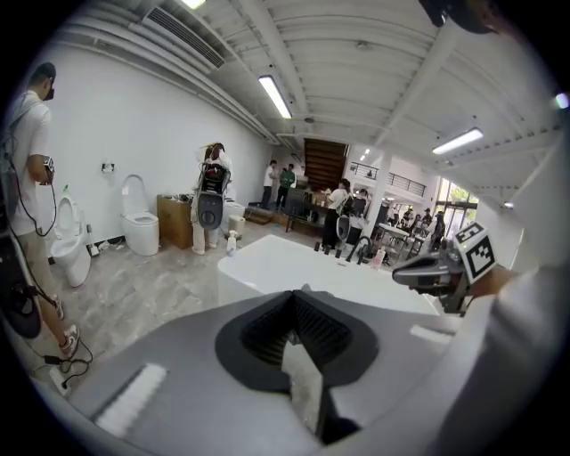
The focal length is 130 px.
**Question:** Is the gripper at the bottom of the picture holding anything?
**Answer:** No, it doesn't appear to be holding any object.

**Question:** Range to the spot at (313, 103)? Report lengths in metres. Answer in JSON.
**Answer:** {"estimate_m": 2.05}

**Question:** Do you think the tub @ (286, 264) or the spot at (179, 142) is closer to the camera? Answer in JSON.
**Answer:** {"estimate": "tub @ (286, 264)"}

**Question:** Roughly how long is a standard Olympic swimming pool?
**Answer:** 50 metres

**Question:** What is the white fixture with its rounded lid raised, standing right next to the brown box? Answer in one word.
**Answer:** Toilet

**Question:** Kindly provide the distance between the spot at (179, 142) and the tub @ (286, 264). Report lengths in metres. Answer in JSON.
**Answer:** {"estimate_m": 2.53}

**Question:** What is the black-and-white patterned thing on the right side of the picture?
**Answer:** It is a square marker with a black-and-white pattern, attached to a gripper-like device.

